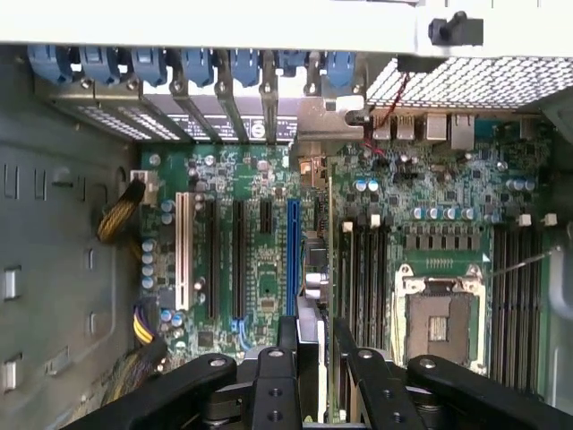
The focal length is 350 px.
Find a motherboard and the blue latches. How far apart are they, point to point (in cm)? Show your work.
Motherboard: pixel (448, 207), depth ~ 27.5 cm
Blue latches: pixel (197, 65), depth ~ 14.4 cm
Gap across the image ~ 17.2 cm
Depth gap = 27.5 - 14.4 = 13.1 cm
Straight-line distance = sqrt(gap across the image**2 + depth gap**2) = sqrt(17.2**2 + 13.1**2) = 21.6 cm
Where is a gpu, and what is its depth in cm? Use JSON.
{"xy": [321, 296], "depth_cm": 14.8}
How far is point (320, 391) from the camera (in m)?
0.129
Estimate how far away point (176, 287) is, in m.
0.256
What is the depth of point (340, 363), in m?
0.112
